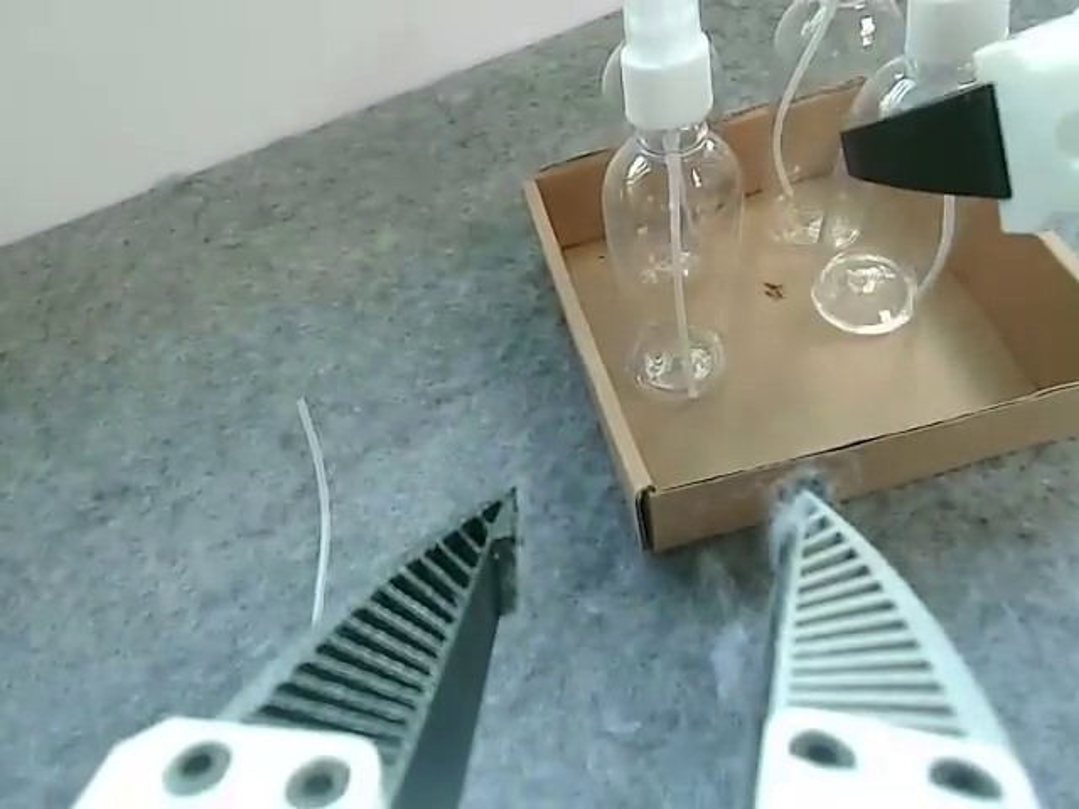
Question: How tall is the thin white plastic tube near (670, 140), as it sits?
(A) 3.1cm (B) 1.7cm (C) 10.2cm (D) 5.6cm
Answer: (C)

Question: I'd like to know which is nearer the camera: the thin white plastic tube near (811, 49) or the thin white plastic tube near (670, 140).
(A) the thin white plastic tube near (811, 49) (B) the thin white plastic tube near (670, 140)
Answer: (B)

